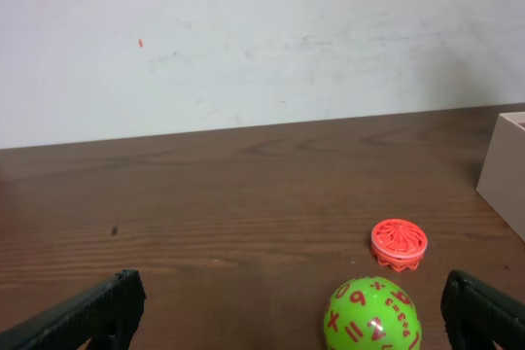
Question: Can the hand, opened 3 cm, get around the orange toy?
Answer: No

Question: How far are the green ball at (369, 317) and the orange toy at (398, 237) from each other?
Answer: From the green ball at (369, 317) to the orange toy at (398, 237) it is 12.3 cm.

